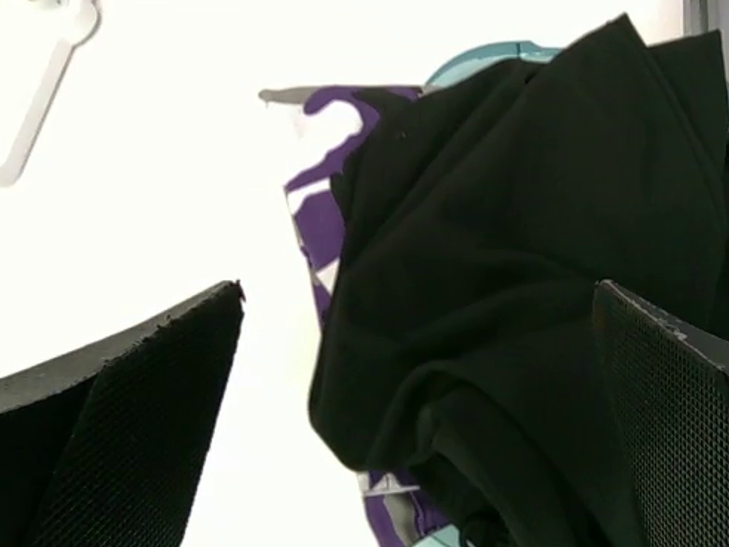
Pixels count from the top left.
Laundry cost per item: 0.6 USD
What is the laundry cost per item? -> The laundry cost is 0.6 USD per item.
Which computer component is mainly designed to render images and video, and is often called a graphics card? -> The GPU
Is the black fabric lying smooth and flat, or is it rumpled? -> The black fabric is rumpled, with visible creases and folds.
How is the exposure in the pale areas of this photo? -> The pale areas are overexposed and washed out to white.
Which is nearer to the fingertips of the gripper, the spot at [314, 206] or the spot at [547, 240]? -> the spot at [547, 240]
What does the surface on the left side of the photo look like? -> It is a plain, bright white surface.
